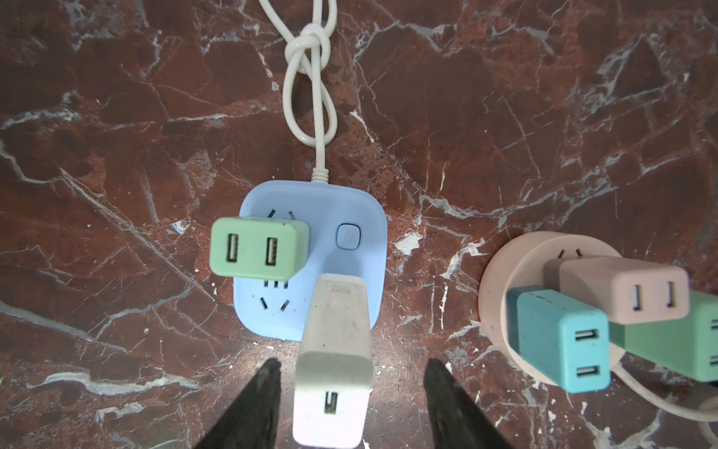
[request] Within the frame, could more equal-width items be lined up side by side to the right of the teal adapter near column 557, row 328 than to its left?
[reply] no
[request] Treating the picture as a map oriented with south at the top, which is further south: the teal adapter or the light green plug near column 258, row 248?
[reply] the light green plug
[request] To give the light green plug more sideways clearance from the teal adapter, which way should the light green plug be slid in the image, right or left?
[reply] left
